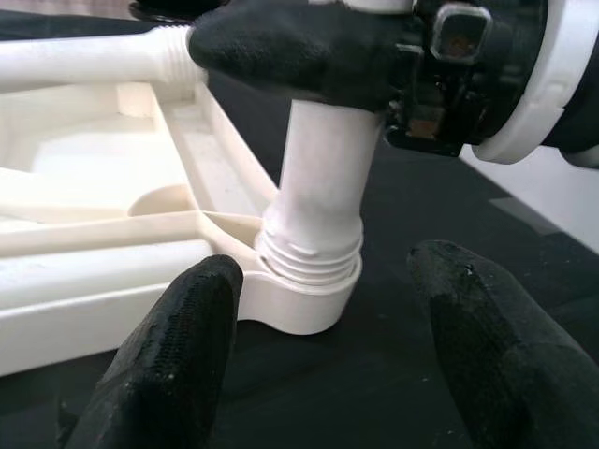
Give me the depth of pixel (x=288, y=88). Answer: Looks like 11.2 centimeters.
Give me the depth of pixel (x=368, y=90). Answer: Looks like 11.2 centimeters.
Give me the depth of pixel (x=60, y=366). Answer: Looks like 16.9 centimeters.
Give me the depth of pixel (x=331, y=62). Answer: Looks like 10.6 centimeters.
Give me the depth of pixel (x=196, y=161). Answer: Looks like 32.4 centimeters.
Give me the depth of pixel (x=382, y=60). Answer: Looks like 10.6 centimeters.
